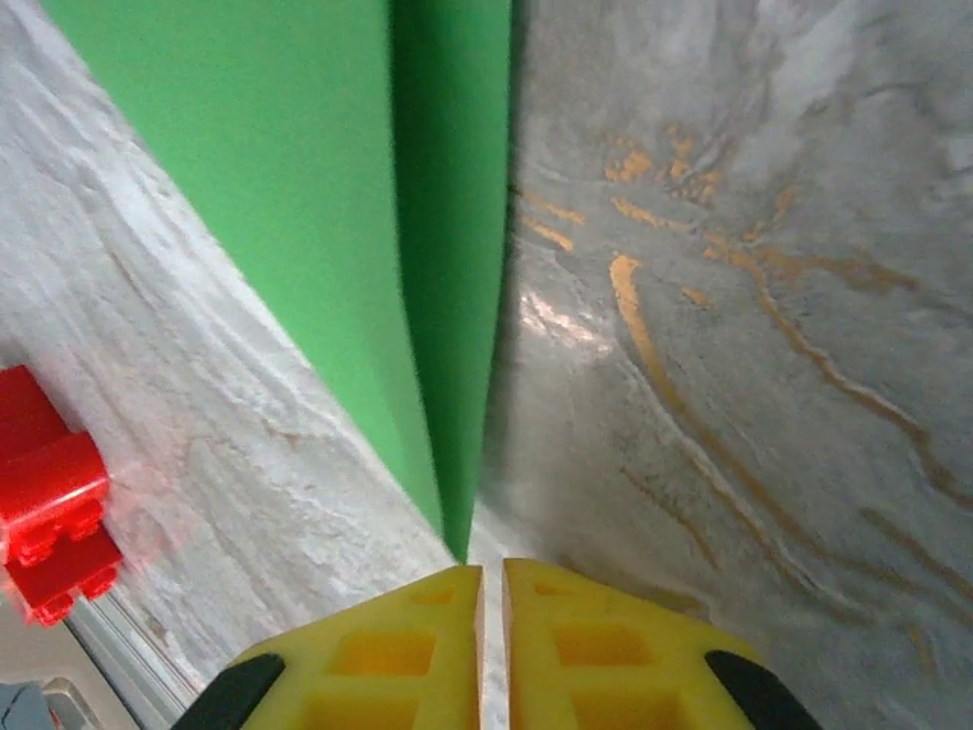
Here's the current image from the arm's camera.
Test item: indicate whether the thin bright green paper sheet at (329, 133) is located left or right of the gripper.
Left.
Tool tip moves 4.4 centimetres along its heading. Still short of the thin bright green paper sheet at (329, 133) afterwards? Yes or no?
No.
